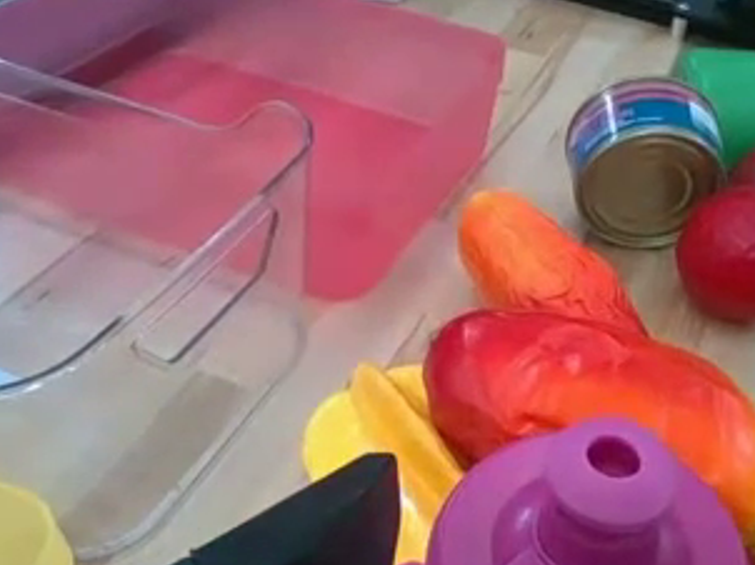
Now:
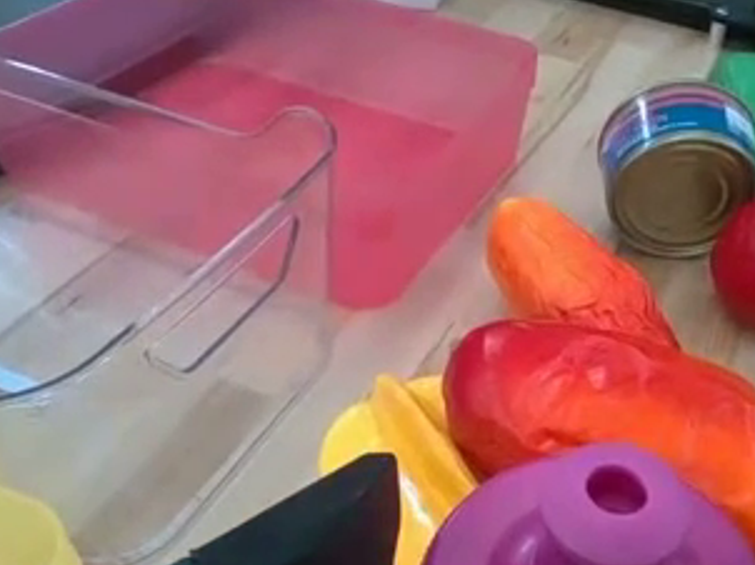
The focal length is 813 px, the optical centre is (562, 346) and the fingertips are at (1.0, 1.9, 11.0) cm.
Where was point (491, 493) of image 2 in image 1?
[492, 467]
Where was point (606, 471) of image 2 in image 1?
[603, 440]
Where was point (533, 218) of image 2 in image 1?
[505, 211]
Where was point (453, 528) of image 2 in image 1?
[459, 499]
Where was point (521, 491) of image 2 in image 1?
[521, 463]
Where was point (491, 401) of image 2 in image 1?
[471, 387]
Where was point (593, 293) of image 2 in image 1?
[565, 283]
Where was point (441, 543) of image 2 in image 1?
[449, 513]
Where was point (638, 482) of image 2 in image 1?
[632, 450]
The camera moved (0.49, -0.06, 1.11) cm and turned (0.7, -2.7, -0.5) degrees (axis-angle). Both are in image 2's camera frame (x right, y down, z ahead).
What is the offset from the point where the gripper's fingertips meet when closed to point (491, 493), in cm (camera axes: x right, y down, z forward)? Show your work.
Match in image 1: (492, 467)
Lens distortion: small
Without the rotation = (492, 467) rotated by (-0.7, 2.7, 0.5) degrees = (529, 476)
Shift in x = 529 - 491 = 38 px
Pixels from centre = 529 - 562 = -33 px
Depth = (focal length * move right - pixels from centre * move ahead) / shift = (813 * 0.49 - (-33) * 1.11) / 38 = (398.37 - (-36.63)) / 38 = 435 / 38 = 11.4 cm
Right of the camera = (x - centre x) * depth / focal length = (491 - 562) * 11.4 / 813 = -1.0 cm
Down from the camera = (y - centre y) * depth / focal length = (493 - 346) * 11.4 / 813 = 2.1 cm
Offset = (right, down, depth) - fingertips = (-1.0, 2.1, 11.4) - (1.0, 1.9, 11.0) = (-2.0, 0.2, 0.4) cm
Between the fingers? maybe
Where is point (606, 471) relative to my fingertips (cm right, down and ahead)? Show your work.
Match in image 1: (603, 440)
Lens distortion: small
Without the rotation = (603, 440) rotated by (-0.7, 2.7, 0.5) degrees = (641, 451)
Shift in x = 641 - 606 = 35 px
Pixels from centre = 641 - 562 = 79 px
Depth = (focal length * move right - pixels from centre * move ahead) / shift = (813 * 0.49 - 79 * 1.11) / 35 = (398.37 - 87.69) / 35 = 310.68 / 35 = 8.9 cm
Right of the camera = (x - centre x) * depth / focal length = (606 - 562) * 8.9 / 813 = 0.5 cm
Down from the camera = (y - centre y) * depth / focal length = (471 - 346) * 8.9 / 813 = 1.4 cm
Offset = (right, down, depth) - fingertips = (0.5, 1.4, 8.9) - (1.0, 1.9, 11.0) = (-0.5, -0.5, -2.1) cm
Between the fingers? maybe
